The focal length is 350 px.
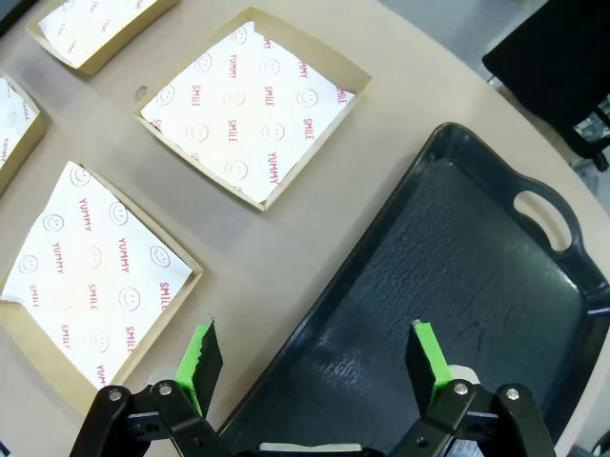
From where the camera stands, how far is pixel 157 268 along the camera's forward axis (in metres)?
0.238

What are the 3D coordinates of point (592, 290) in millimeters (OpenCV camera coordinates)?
(311, 59, 281)

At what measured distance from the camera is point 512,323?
267 millimetres

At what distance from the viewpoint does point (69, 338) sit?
0.729 feet

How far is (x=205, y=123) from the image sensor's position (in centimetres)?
26.5

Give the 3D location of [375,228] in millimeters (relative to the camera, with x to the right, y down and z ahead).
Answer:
(50, -5, 247)

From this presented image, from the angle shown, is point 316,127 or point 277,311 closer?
point 277,311

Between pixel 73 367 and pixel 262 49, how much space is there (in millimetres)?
318

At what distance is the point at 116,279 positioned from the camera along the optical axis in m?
0.236

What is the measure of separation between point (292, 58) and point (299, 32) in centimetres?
2.5

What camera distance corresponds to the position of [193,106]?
266 millimetres

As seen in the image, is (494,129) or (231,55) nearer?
(231,55)

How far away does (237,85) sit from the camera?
0.274m

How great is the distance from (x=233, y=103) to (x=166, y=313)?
17.7 cm

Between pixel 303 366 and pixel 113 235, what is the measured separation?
17.0 cm

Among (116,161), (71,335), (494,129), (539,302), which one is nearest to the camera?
(71,335)

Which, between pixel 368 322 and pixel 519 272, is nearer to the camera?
pixel 368 322

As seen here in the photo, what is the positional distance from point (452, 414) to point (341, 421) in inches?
7.31

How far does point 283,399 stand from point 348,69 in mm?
280

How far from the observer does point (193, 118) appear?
26.4 centimetres

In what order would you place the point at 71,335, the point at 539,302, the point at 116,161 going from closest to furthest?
the point at 71,335, the point at 116,161, the point at 539,302

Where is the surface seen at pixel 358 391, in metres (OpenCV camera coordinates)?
(0.040, 0.117, 0.241)

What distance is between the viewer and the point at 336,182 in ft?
0.891
